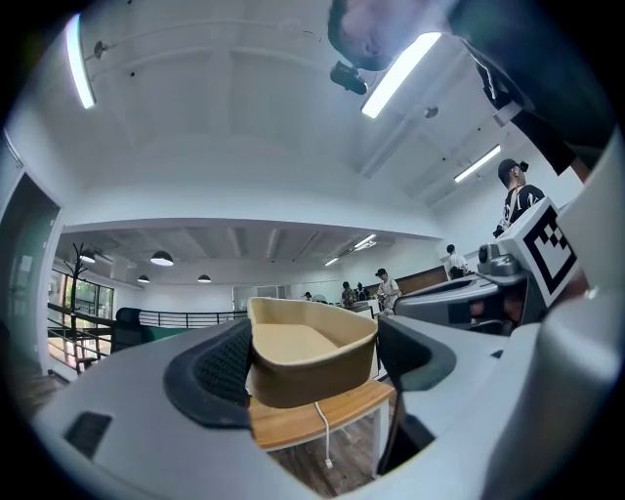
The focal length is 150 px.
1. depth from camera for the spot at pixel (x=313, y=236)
The camera is 509.0 cm from the spot at pixel (x=313, y=236).
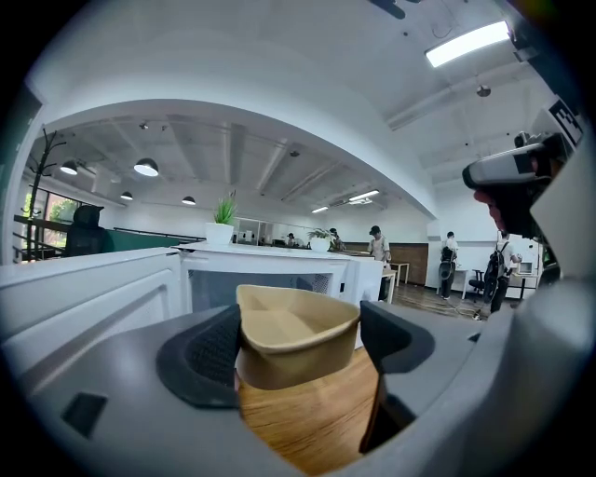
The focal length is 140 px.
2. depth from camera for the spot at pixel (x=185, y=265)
The camera is 17.4 cm from the spot at pixel (x=185, y=265).
